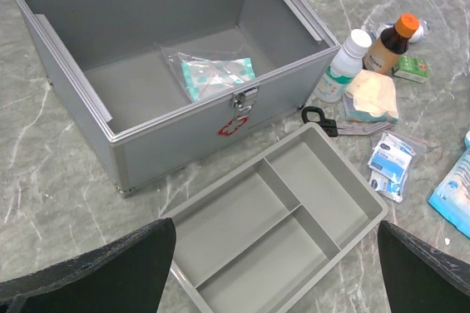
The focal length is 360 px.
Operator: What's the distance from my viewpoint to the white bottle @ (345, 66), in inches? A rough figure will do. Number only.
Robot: 18
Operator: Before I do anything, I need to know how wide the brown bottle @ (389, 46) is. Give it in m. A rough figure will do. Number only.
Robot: 0.04
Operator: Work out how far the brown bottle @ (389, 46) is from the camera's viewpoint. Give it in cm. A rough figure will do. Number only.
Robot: 50
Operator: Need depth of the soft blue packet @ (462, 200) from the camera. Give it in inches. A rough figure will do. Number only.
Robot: 20
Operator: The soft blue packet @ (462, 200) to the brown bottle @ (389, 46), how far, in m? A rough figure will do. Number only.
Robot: 0.24
